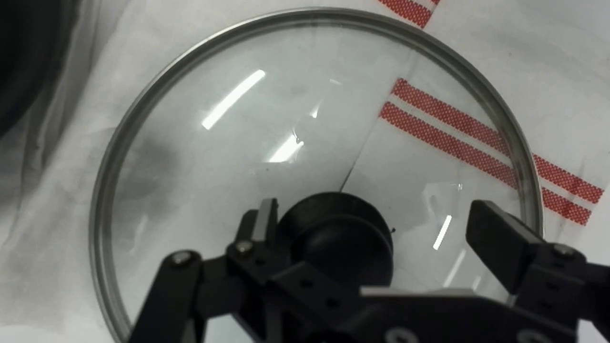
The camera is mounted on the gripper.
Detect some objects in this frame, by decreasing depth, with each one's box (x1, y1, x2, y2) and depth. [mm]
- white red striped towel: [379, 0, 610, 242], 207 mm
- glass pot lid: [91, 9, 542, 341], 201 mm
- white red striped towel: [0, 0, 605, 342], 198 mm
- black pot: [0, 0, 77, 137], 158 mm

